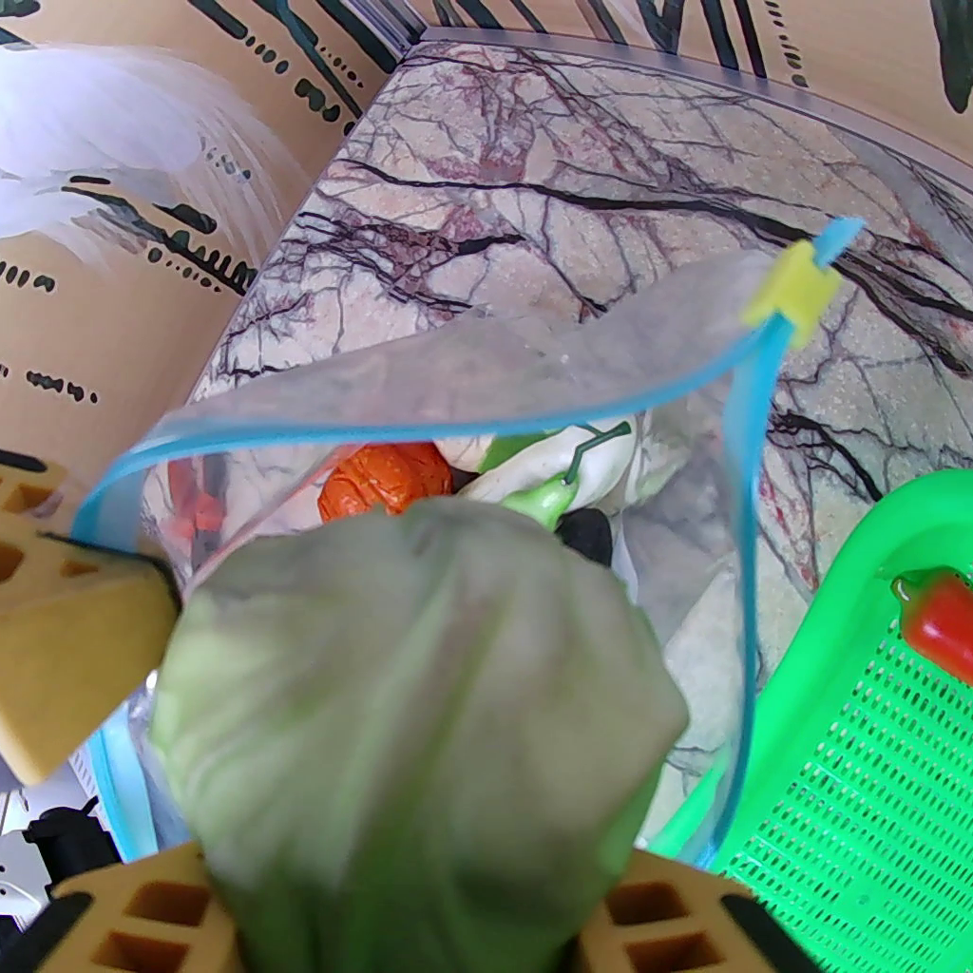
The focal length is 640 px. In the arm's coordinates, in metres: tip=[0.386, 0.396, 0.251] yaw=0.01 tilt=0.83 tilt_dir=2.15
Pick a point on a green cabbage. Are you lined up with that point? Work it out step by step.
Green cabbage: pixel (412, 684)
Where the gripper would land if lowered vertically: (666, 667)
Error right in the image ≈ 0.014 m (measured in the arm's xy plane; from this camera angle, the point appears left of the landing spot)
Error up in the image ≈ 0.024 m (measured in the arm's xy plane; from this camera angle, the point appears below the landing spot)
Image right, in the arm's axes = (cos(yaw), sin(yaw)) = (cos(0.01), sin(0.01)) = (1.000, 0.010)
Image up, in the arm's axes = (-sin(yaw), cos(yaw)) = (-0.010, 1.000)
Move = error right × image right + error up × image up = 0.014 × (1.000, 0.010) + 0.024 × (-0.010, 1.000) = (0.014, 0.024) m
Goal = tip + move = (0.386, 0.396) + (0.014, 0.024) = (0.400, 0.420) m
Length of the move = √(0.014² + 0.024²) = 0.028 m
Lined up (within 0.02 m)? 0.028 ≥ 0.02, so no
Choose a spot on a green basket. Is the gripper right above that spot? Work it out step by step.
Green basket: pixel (860, 761)
Where the gripper would land if lowered vertically: (666, 667)
Error right in the image ≈ 0.108 m
Error up in the image ≈ -0.056 m
Image right, in the arm's axes = (cos(yaw), sin(yaw)) = (cos(0.01), sin(0.01)) = (1.000, 0.010)
Image up, in the arm's axes = (-sin(yaw), cos(yaw)) = (-0.010, 1.000)
Move = error right × image right + error up × image up = 0.108 × (1.000, 0.010) + (-0.056) × (-0.010, 1.000) = (0.109, -0.055) m
Goal = tip + move = (0.386, 0.396) + (0.109, -0.055) = (0.495, 0.341) m
Length of the move = √(0.109² + (-0.055)²) = 0.122 m
Lined up (within 0.02 m)? 0.122 ≥ 0.02, so no
